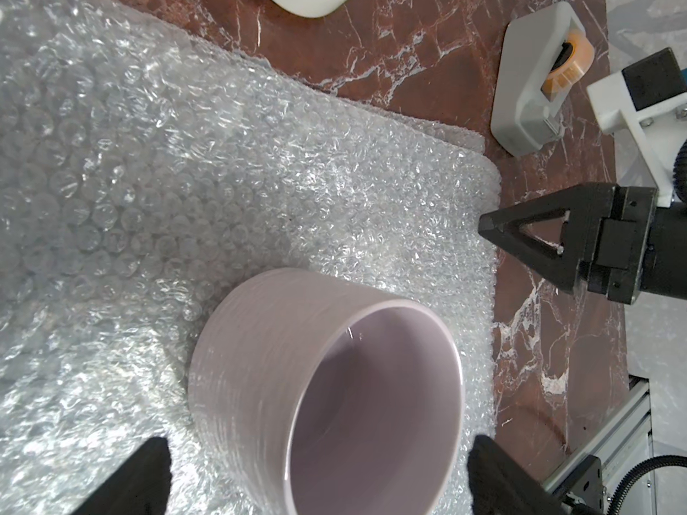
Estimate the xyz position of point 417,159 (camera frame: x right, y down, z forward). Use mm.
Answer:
(55, -70, 283)

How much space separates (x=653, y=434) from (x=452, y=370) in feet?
2.190

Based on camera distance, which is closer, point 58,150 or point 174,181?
point 58,150

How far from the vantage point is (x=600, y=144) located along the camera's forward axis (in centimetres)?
50.9

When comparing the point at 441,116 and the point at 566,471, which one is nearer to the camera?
the point at 441,116

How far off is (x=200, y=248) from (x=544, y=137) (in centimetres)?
31.0

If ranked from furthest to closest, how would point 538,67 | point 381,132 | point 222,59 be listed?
point 538,67, point 381,132, point 222,59

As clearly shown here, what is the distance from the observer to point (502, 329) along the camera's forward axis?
0.358 m

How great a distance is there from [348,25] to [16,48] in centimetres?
18.2

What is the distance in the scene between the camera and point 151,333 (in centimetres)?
16.8

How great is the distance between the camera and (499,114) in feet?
1.113

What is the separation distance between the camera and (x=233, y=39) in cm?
19.1

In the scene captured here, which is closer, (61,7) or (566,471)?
(61,7)

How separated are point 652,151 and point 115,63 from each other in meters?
0.317

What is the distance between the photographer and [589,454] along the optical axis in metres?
0.478

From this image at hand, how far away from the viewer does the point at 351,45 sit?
0.794 ft

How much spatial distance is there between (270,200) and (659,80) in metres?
0.250

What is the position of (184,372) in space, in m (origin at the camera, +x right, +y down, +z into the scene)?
(-0.078, 0.053, 0.178)

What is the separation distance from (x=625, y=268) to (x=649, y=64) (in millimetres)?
123

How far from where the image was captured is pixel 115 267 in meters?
0.159

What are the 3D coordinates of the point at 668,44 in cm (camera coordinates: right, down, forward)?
(44.8, -27.8, 53.5)

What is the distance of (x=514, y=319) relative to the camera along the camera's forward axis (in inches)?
14.66

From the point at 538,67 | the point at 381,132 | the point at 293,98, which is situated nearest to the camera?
the point at 293,98
